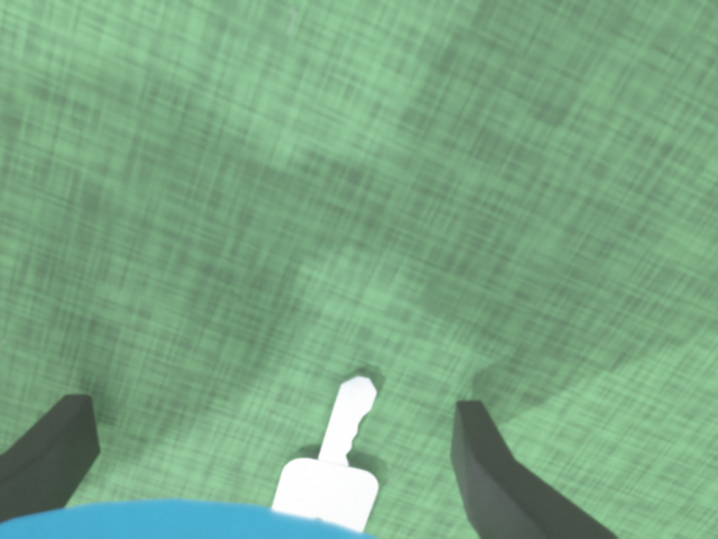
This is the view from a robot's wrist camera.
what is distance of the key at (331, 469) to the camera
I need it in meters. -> 0.128 m.
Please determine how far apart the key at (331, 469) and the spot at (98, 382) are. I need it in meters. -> 0.058 m.
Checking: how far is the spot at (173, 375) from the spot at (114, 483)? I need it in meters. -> 0.036 m.
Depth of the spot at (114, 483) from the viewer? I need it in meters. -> 0.132 m.
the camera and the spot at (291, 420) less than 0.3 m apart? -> Yes.
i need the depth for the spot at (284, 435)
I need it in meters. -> 0.127 m.
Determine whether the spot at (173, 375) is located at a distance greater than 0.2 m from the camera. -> No.
